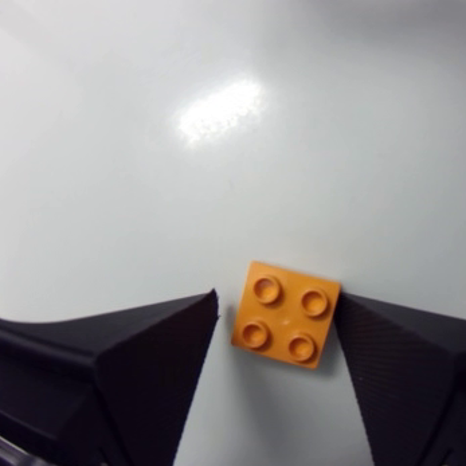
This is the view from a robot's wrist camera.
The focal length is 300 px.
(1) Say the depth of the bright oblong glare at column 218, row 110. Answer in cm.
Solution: Approximately 13.2 cm
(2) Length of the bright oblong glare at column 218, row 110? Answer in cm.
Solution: Approximately 4.1 cm
